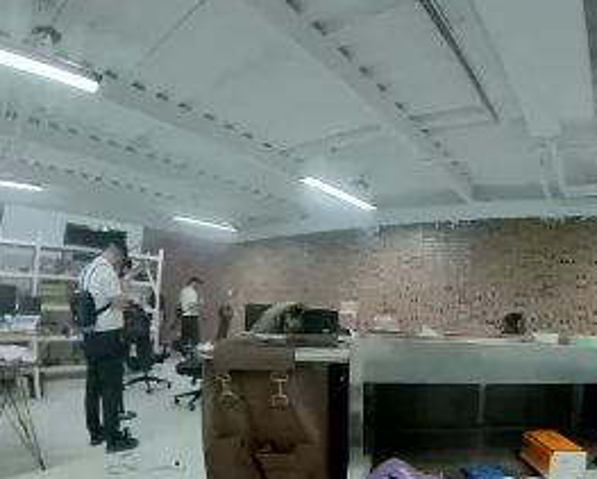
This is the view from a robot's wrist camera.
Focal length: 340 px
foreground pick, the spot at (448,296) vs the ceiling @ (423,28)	The ceiling @ (423,28)
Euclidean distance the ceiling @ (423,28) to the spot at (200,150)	2.9 m
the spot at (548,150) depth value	2.4 m
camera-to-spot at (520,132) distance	2.7 m
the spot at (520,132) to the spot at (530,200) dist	1.2 m
